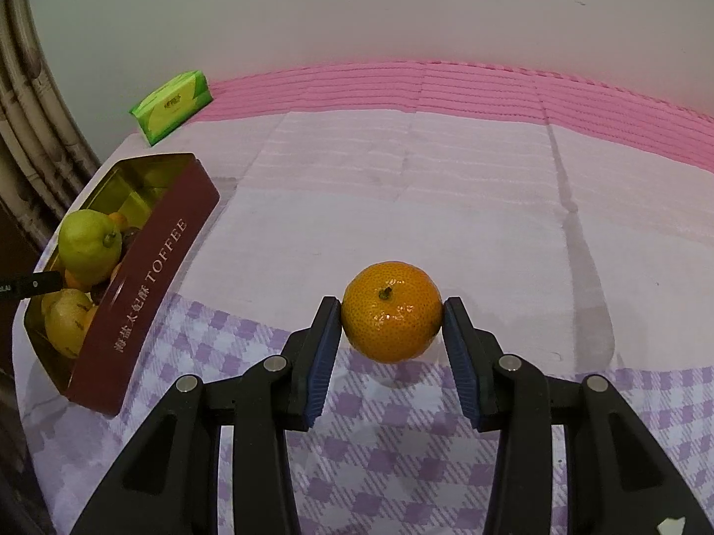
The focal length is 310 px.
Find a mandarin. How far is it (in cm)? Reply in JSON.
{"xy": [393, 318], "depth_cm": 10.0}
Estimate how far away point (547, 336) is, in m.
0.15
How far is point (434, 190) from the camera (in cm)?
22.8
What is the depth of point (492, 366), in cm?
7.5
